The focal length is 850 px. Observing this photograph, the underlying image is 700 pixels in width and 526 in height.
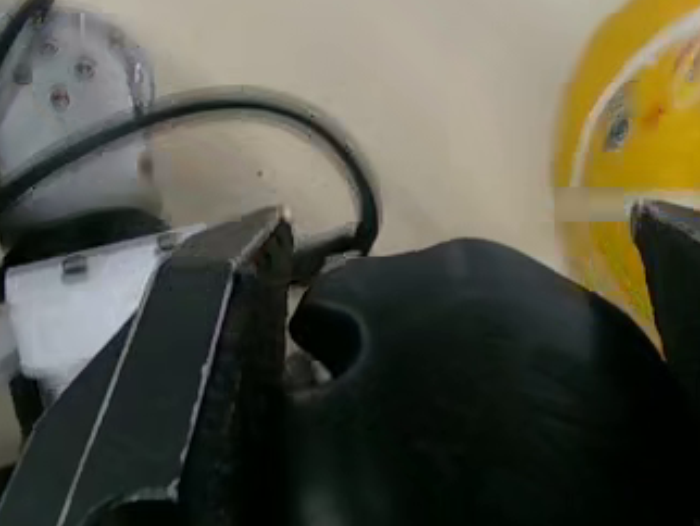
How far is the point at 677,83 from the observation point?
225mm

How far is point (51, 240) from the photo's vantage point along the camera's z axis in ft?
0.791

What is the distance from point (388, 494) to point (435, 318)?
16 mm

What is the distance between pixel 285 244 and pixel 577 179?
180mm

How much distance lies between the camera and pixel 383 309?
0.078 m

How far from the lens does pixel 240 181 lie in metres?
0.343

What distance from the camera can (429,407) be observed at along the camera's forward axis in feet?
0.243

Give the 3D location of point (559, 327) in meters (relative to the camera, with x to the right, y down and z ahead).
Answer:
(0.020, 0.006, 0.079)

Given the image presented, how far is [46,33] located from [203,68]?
134 mm

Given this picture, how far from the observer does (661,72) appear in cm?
23.0

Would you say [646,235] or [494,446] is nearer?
[494,446]

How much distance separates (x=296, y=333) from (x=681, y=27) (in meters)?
0.190

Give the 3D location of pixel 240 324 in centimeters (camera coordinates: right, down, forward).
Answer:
(-1.0, 0.5, 7.8)

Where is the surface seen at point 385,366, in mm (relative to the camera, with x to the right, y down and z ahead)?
(3, 9, 76)

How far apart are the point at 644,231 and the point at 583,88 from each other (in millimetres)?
184

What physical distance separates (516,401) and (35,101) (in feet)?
0.688

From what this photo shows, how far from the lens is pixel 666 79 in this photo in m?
0.229

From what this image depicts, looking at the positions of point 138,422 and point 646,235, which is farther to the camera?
point 646,235

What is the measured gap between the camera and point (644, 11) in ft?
0.833

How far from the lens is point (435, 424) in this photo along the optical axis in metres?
0.073
